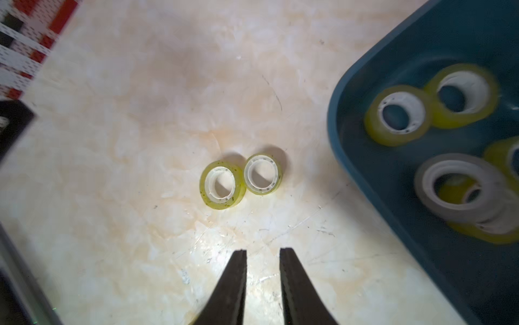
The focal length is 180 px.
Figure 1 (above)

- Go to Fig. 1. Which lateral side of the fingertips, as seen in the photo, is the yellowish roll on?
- Right.
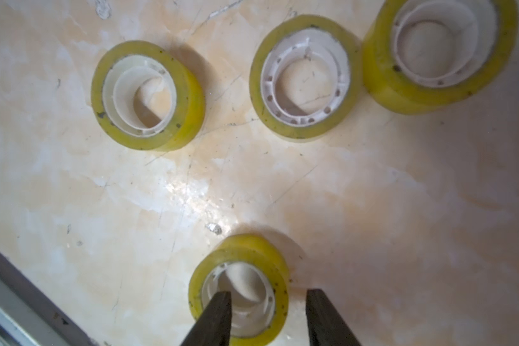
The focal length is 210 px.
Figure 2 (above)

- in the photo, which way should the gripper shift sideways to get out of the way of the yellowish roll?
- Right.
